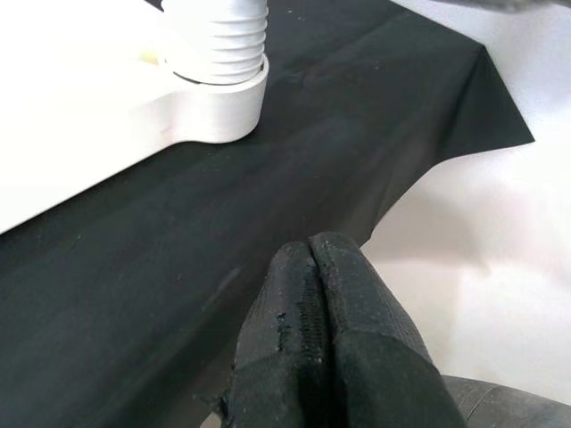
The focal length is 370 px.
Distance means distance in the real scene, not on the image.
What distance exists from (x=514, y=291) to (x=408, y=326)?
0.542m

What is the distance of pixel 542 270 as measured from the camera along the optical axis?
46.5cm

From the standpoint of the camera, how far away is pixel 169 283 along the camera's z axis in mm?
170

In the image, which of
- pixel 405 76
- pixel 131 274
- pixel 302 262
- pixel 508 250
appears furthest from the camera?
pixel 508 250

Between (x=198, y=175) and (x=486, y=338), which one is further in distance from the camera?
(x=486, y=338)

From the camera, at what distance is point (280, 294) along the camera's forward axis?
0.070m

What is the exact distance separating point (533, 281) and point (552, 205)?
12.5 cm

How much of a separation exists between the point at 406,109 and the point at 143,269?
0.234 meters

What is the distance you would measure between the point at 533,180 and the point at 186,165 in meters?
0.387

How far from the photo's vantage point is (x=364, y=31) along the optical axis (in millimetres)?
358

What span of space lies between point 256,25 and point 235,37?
0.013 metres

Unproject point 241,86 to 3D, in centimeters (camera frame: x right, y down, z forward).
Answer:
(-2.6, -7.0, 19.6)

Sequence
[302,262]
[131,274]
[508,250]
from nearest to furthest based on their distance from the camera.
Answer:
[302,262] < [131,274] < [508,250]

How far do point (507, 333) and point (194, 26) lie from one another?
24.07 inches

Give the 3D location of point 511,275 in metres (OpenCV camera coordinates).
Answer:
(0.306, 0.084, 0.499)

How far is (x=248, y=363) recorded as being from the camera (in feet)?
0.202

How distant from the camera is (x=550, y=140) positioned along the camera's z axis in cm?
37.3

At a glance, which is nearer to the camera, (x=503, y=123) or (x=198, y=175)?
(x=198, y=175)

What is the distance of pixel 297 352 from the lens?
0.059 m

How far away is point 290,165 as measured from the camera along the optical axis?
0.231m

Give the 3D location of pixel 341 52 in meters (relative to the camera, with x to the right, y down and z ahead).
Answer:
(0.047, -0.148, 0.328)

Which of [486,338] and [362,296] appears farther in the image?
[486,338]

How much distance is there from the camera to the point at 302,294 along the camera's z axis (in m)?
0.070
